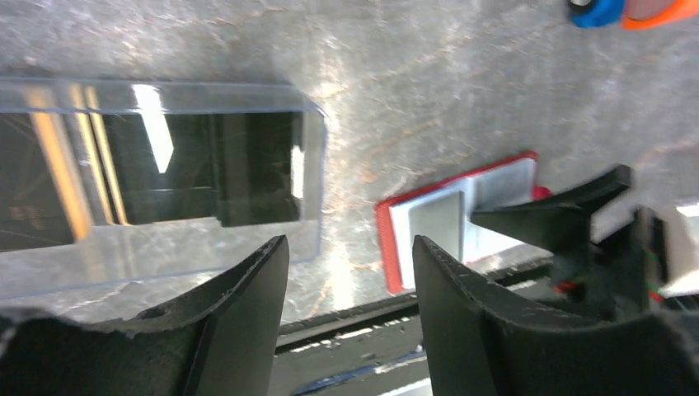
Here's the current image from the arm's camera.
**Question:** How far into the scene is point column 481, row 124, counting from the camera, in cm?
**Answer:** I'd say 29.1 cm.

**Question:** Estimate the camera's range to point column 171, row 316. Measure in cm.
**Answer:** That's 7.1 cm.

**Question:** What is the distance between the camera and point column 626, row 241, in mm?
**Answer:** Its depth is about 242 mm.

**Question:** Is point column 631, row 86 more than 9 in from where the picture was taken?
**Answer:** Yes.

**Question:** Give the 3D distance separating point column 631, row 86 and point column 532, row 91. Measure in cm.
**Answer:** Around 11.6 cm.

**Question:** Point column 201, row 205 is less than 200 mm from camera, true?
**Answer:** No.

